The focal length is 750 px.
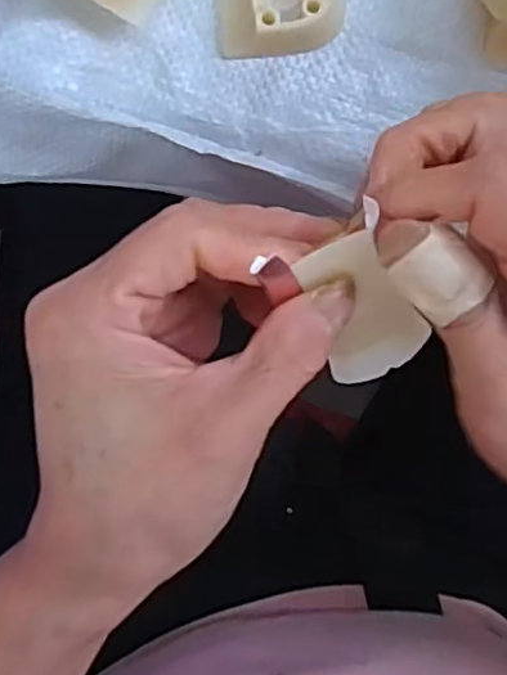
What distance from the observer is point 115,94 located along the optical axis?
26.1cm

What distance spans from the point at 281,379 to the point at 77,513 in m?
0.06

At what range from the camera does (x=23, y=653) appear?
22.2 centimetres

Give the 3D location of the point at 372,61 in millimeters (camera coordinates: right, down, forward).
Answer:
(45, -103, 264)

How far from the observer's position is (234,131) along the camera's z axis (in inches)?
10.53

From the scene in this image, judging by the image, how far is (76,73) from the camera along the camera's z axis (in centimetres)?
25.8

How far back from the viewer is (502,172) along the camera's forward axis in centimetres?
17.7

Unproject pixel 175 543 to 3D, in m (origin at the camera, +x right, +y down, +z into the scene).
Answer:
(-0.019, 0.049, 0.203)

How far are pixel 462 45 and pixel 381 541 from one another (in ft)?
0.78

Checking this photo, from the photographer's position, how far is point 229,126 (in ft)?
0.87

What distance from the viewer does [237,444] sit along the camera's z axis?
0.20 meters

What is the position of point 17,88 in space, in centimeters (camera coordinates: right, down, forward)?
(-8.3, -8.8, 25.5)

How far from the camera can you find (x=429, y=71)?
26.7 centimetres

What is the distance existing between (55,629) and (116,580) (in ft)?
0.08

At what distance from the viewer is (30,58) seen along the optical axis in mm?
254
